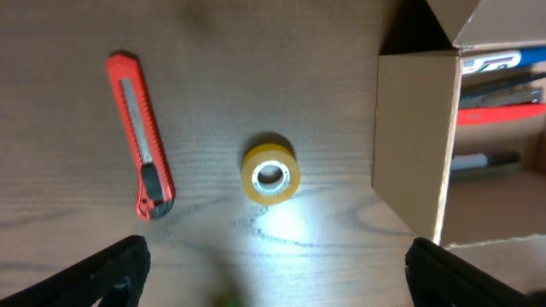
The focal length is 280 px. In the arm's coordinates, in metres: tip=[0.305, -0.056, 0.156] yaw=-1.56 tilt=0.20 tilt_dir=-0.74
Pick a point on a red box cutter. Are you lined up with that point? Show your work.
Red box cutter: pixel (140, 158)
Going straight down, the gripper lands at: (249, 134)
Offset right in the image ≈ -0.096 m
Offset up in the image ≈ -0.018 m
Image right, in the arm's axes = (cos(yaw), sin(yaw)) = (cos(-1.56), sin(-1.56)) = (0.011, -1.000)
Image up, in the arm's axes = (-sin(yaw), cos(yaw)) = (1.000, 0.011)
Move = offset right × image right + offset up × image up = -0.096 × (0.011, -1.000) + (-0.018) × (1.000, 0.011) = (-0.019, 0.096) m
New position = tip + move = (0.305, -0.056) + (-0.019, 0.096) = (0.286, 0.040) m
Distance to move = √((-0.019)² + 0.096²) = 0.098 m
Lined up (within 0.02 m)? 0.098 ≥ 0.02, so no
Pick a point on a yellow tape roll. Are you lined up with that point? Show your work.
Yellow tape roll: pixel (269, 174)
Going straight down, the gripper lands at: (249, 134)
Offset right in the image ≈ 0.019 m
Offset up in the image ≈ -0.040 m
Image right, in the arm's axes = (cos(yaw), sin(yaw)) = (cos(-1.56), sin(-1.56)) = (0.011, -1.000)
Image up, in the arm's axes = (-sin(yaw), cos(yaw)) = (1.000, 0.011)
Move = offset right × image right + offset up × image up = 0.019 × (0.011, -1.000) + (-0.040) × (1.000, 0.011) = (-0.040, -0.019) m
New position = tip + move = (0.305, -0.056) + (-0.040, -0.019) = (0.265, -0.075) m
Distance to move = √((-0.040)² + (-0.019)²) = 0.044 m
Lined up (within 0.02 m)? 0.044 ≥ 0.02, so no
